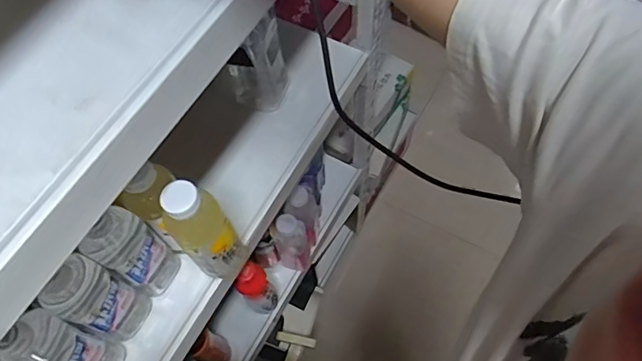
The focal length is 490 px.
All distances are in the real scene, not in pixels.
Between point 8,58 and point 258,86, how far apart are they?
15.00 inches

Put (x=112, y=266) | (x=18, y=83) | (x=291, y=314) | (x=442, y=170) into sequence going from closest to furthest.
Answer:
(x=18, y=83), (x=112, y=266), (x=291, y=314), (x=442, y=170)

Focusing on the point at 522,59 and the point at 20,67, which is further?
the point at 20,67

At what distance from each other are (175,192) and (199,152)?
0.237 metres

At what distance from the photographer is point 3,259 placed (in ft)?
1.068

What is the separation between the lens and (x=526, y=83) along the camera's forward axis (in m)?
0.276

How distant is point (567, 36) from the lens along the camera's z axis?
0.842 feet

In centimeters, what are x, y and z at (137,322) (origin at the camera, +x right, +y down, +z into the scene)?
(-24.2, 18.7, 64.8)

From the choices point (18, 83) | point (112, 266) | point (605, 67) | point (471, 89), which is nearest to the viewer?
point (605, 67)

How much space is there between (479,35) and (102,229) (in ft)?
1.446

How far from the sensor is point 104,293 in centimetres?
54.9

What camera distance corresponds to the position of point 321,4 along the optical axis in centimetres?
84.7

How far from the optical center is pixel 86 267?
1.741 ft

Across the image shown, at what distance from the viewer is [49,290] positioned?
504 millimetres

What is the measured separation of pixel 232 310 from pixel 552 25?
0.894 metres

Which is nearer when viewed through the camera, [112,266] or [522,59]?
[522,59]

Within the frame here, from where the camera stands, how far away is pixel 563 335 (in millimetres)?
250

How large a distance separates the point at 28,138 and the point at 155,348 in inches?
15.78

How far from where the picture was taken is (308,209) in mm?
1002

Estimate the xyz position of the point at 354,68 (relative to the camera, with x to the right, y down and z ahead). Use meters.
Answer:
(0.061, -0.205, 0.901)

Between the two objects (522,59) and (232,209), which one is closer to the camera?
(522,59)

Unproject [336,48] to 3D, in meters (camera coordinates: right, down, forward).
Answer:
(0.028, -0.234, 0.874)

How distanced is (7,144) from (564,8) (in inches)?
14.67
